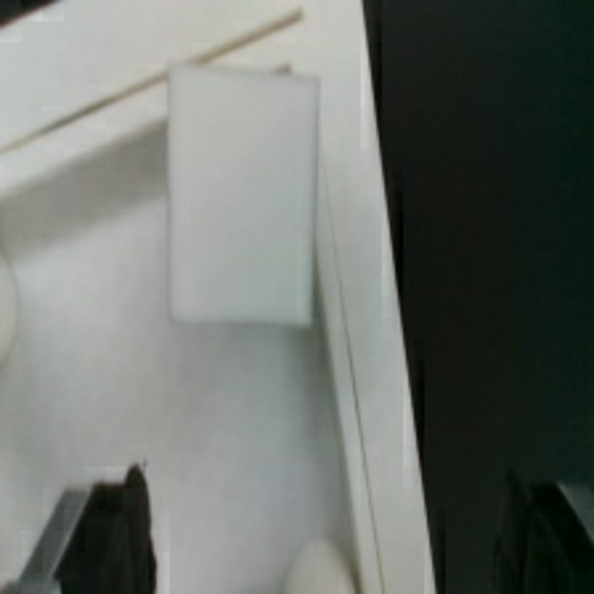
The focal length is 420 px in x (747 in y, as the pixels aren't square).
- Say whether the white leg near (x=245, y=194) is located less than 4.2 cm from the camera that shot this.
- no
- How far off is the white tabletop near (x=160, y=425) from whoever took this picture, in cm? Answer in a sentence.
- The white tabletop near (x=160, y=425) is at a depth of 18.2 cm.
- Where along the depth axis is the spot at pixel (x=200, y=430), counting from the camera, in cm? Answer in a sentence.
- In camera coordinates, the spot at pixel (x=200, y=430) has a depth of 18.4 cm.
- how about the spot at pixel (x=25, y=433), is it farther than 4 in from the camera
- yes
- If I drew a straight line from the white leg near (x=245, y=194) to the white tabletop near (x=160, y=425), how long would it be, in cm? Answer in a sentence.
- A straight line from the white leg near (x=245, y=194) to the white tabletop near (x=160, y=425) would be 11.6 cm long.
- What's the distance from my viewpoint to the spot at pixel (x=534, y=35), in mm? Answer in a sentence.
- The spot at pixel (x=534, y=35) appears at a camera distance of 179 mm.
